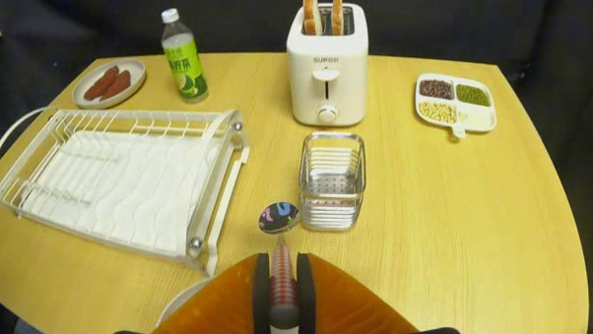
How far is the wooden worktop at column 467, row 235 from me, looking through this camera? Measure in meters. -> 0.369
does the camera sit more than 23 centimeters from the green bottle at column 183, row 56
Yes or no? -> Yes.
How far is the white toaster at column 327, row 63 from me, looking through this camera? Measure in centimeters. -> 43.2
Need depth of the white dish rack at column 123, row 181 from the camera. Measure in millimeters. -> 458
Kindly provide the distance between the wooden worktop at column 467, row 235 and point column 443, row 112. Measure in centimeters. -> 25.8
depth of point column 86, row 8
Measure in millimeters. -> 665
